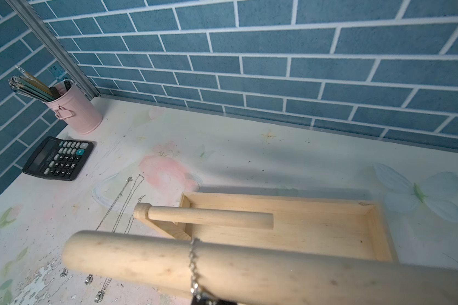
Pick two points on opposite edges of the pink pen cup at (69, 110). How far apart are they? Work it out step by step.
Real size ≈ 8.9 cm
Endpoints: (60, 119), (85, 97)
Size in the image = √((85 − 60)² + (119 − 97)²) = 33 px
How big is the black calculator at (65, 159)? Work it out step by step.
Real size ≈ 15.4 cm
Endpoints: (31, 155), (85, 162)
Size in the image = √((85 − 31)² + (162 − 155)²) = 54 px
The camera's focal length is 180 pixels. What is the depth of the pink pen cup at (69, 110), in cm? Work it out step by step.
Distance = focal length × real size / size in the image = 180 × 8.9 / 33 = 48.5 cm
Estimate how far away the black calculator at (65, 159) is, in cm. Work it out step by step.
Distance = focal length × real size / size in the image = 180 × 15.4 / 54 = 51.3 cm
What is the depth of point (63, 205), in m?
0.45
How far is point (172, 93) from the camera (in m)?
0.54
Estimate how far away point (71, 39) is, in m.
0.55
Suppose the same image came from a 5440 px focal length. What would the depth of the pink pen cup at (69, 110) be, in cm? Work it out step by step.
Distance = focal length × real size / size in the image = 5440 × 8.9 / 33 = 1467.2 cm
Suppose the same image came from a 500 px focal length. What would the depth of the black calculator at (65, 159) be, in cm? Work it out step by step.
Distance = focal length × real size / size in the image = 500 × 15.4 / 54 = 142.6 cm
